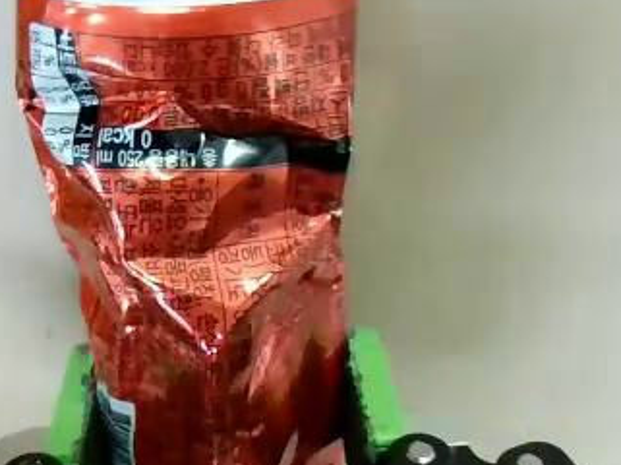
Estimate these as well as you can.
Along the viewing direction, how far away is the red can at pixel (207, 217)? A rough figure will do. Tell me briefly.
Roughly 101 mm from the viewpoint.
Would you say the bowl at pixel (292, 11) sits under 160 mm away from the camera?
I can't spot any bowl.
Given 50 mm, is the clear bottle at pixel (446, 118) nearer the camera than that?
This image doesn't seem to have a clear bottle in it.
